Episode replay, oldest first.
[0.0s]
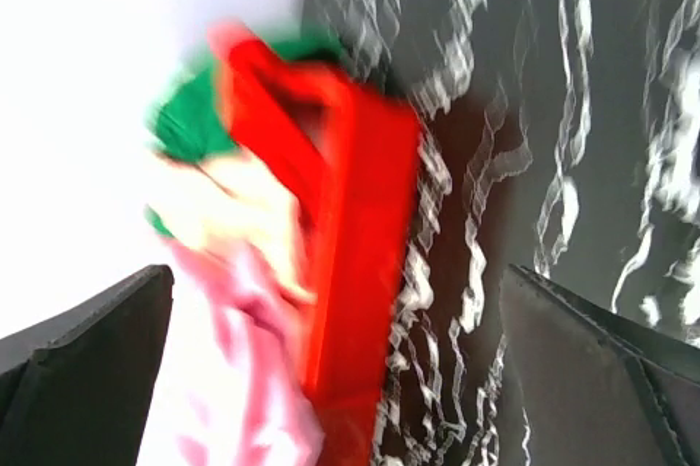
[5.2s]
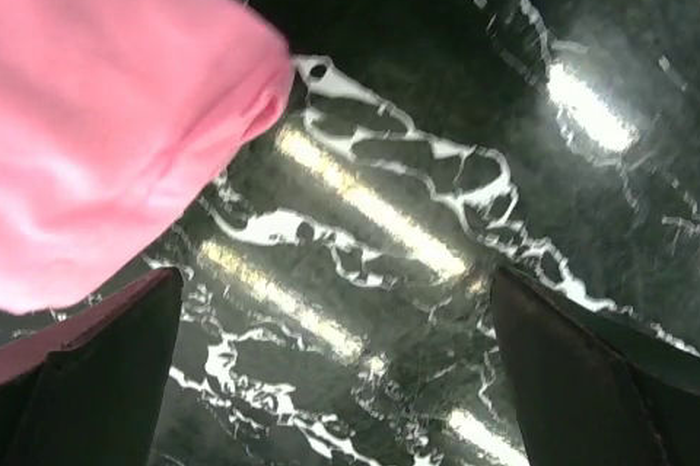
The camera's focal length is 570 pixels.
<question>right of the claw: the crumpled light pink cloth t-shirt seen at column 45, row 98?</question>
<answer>no</answer>
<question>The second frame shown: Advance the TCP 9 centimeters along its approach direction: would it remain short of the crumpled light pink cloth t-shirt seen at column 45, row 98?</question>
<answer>no</answer>
